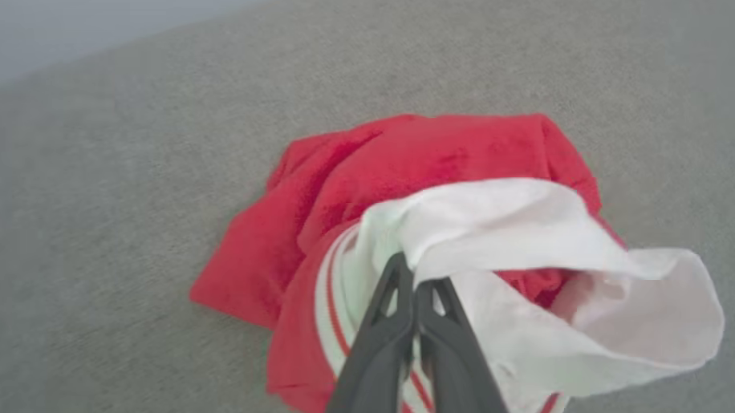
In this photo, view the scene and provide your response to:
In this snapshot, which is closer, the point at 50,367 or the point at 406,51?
the point at 50,367

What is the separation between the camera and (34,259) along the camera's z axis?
217mm

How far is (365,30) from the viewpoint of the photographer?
282mm

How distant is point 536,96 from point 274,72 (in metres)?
0.178

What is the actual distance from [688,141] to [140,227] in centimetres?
36.6

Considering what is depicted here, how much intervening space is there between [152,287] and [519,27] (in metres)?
0.297

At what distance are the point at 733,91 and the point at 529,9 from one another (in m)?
0.191

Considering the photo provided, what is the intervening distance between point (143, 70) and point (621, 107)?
0.329m

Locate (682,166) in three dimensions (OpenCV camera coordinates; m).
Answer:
(0.228, -0.029, 0.255)

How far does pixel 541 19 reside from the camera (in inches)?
11.55

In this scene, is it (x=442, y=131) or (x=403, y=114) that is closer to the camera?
(x=442, y=131)

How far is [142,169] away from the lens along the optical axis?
0.769 ft

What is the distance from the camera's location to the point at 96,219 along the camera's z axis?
224 mm

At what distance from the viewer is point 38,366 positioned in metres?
0.200

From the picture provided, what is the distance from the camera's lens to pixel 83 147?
24.0cm

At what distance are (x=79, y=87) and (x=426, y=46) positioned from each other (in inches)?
8.79

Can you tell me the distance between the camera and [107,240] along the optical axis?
219mm

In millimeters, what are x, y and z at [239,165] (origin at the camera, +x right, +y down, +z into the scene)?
(-72, -24, 236)

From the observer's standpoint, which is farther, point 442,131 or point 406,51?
point 406,51

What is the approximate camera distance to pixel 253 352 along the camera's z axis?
0.201 metres

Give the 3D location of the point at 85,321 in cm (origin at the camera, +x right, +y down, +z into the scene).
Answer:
(-13.6, 5.6, 20.6)
